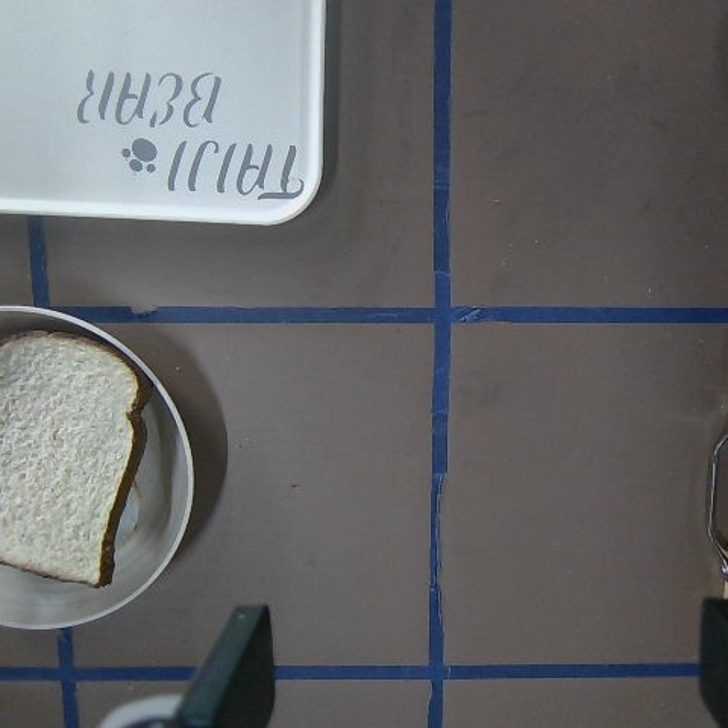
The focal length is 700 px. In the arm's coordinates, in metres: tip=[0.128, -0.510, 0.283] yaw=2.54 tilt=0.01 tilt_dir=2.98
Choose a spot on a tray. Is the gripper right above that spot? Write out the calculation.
Tray: at (158, 109)
Where the gripper would land: (444, 417)
Error right in the picture ≈ -0.167 m
Error up in the picture ≈ 0.189 m
Picture right, in the arm's axes = (cos(yaw), sin(yaw)) = (cos(2.54), sin(2.54)) = (-0.824, 0.566)
Picture up, in the arm's axes = (-sin(yaw), cos(yaw)) = (-0.566, -0.824)
Move = error right × picture right + error up × picture up = -0.167 × (-0.824, 0.566) + 0.189 × (-0.566, -0.824) = (0.031, -0.250) m
Target = tip + move = (0.128, -0.510) + (0.031, -0.250) = (0.159, -0.760) m
Distance to move = √(0.031² + (-0.250)²) = 0.252 m
Lined up (within 0.02 m)? 0.252 ≥ 0.02, so no
